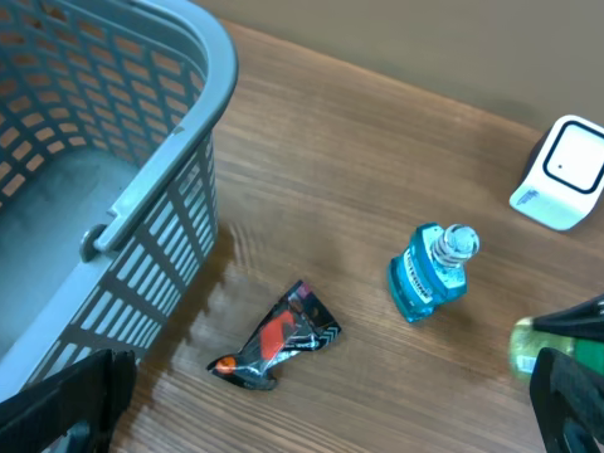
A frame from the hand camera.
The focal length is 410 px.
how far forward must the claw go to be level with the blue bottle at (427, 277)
For the fingertips to be even with the blue bottle at (427, 277), the arm must advance 0.257m.
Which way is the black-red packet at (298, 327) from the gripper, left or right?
For alignment with the black-red packet at (298, 327), the direction of travel is left.
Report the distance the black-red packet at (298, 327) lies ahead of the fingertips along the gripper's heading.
The gripper's remaining advance to be level with the black-red packet at (298, 327) is 0.290m.
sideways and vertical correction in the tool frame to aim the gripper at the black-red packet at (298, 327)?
To line the gripper up with the black-red packet at (298, 327) in its own frame, it should move 0.034m left and 0.230m down.
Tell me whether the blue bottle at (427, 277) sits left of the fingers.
Nope
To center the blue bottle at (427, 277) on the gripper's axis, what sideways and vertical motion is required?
To center the blue bottle at (427, 277) on the tool axis, the gripper moves 0.093m right and 0.141m down.
